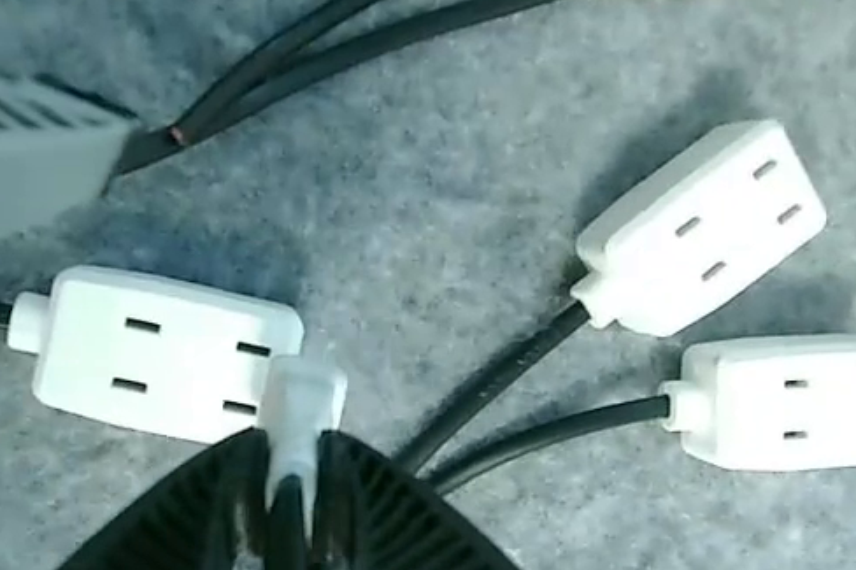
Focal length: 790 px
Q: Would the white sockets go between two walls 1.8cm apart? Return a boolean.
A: False
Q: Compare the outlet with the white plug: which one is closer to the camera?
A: The white plug.
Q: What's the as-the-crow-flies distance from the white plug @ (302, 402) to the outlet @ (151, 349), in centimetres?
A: 4.0cm.
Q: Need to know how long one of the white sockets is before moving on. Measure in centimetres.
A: 5.9cm.
